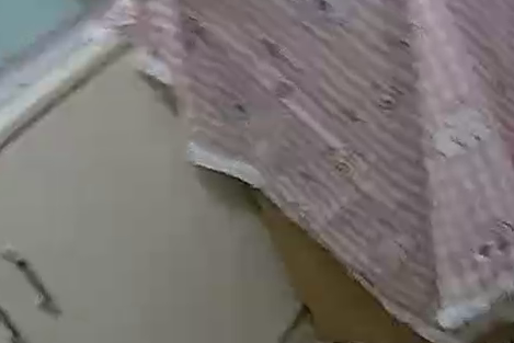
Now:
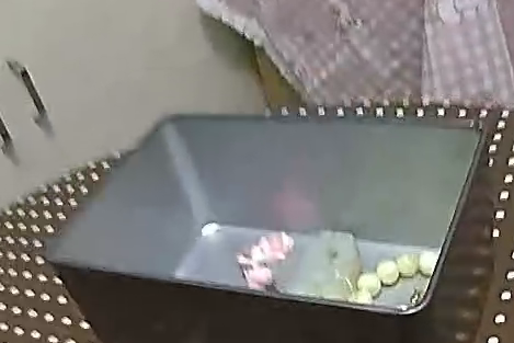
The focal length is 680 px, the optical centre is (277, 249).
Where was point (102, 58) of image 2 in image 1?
[101, 232]
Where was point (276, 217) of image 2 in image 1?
out of view
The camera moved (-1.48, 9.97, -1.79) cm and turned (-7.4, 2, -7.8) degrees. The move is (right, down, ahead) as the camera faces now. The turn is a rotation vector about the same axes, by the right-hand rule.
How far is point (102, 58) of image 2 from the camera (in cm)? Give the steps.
Same point in image 1: (101, 232)
Lens distortion: too large to triangulate
Estimated depth ≈ 97.2 cm
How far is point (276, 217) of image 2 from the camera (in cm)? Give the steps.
Same point in image 1: out of view, so can't triangulate
Estimated depth ≈ 30.7 cm
